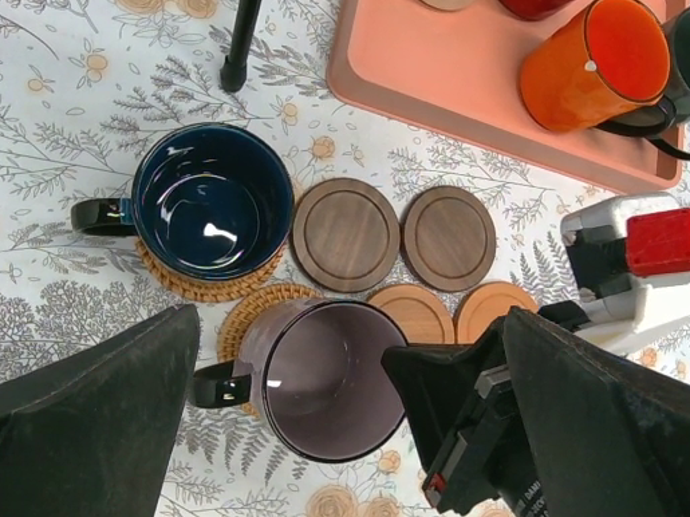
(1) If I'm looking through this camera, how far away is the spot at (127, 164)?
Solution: Depth: 0.37 meters.
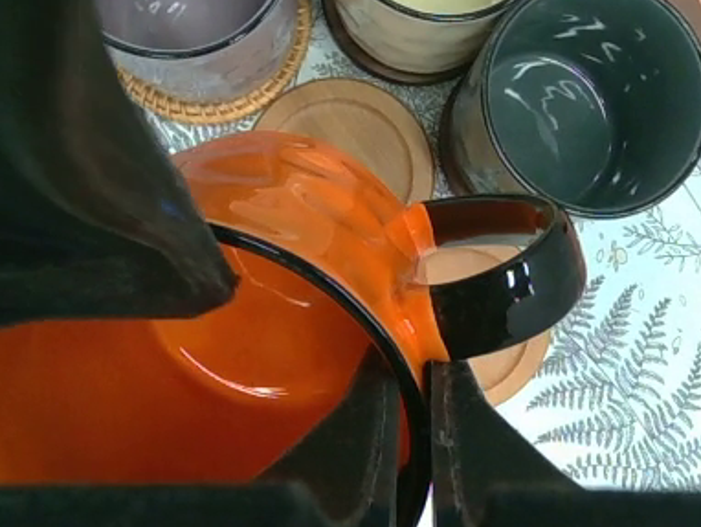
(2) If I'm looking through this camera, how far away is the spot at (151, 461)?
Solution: Depth: 0.17 meters.
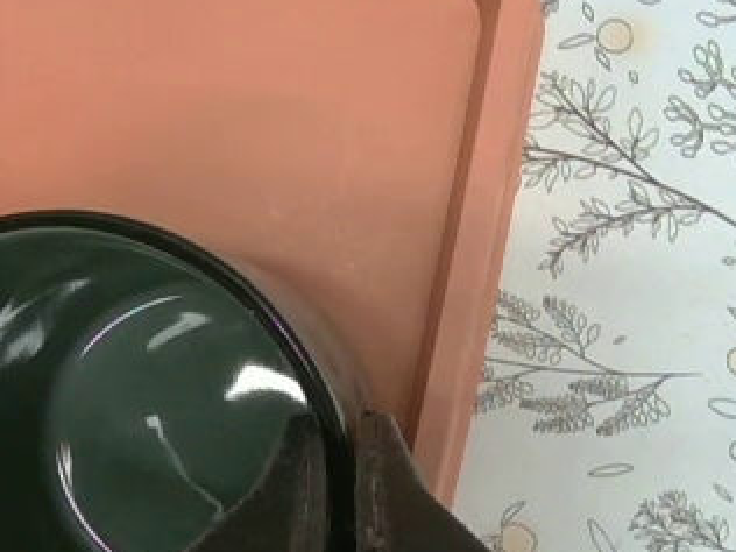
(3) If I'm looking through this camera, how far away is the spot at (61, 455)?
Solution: Depth: 0.19 meters.
